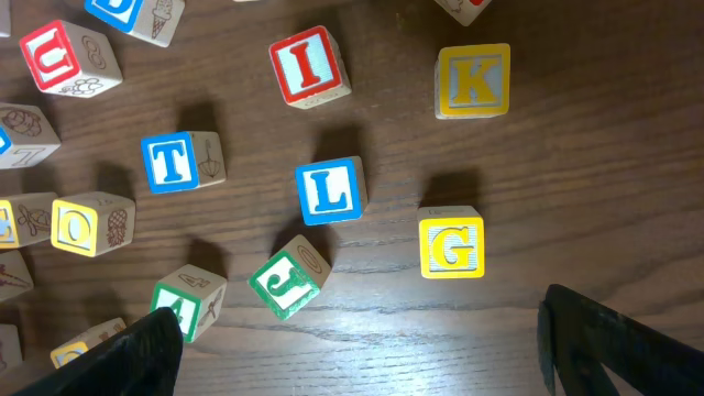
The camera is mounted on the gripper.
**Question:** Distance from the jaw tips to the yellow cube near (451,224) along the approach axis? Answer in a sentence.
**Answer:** Counting only the direction the gripper points, the yellow cube near (451,224) is ahead of the jaw tips by 7.8 centimeters.

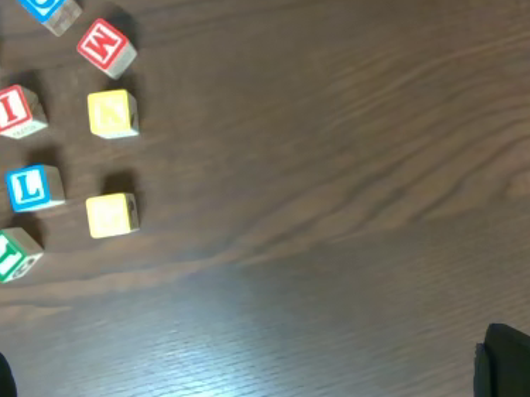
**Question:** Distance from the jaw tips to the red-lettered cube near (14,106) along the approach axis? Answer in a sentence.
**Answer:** Counting only the direction the gripper points, the red-lettered cube near (14,106) is ahead of the jaw tips by 27.5 centimeters.

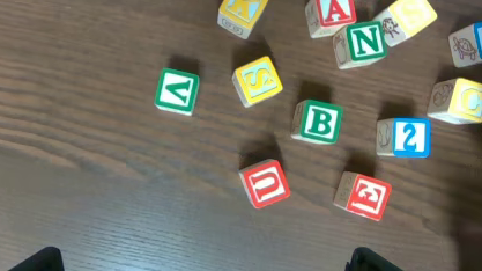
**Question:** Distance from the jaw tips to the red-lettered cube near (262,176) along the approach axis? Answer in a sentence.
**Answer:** Counting only the direction the gripper points, the red-lettered cube near (262,176) is ahead of the jaw tips by 17.9 centimeters.

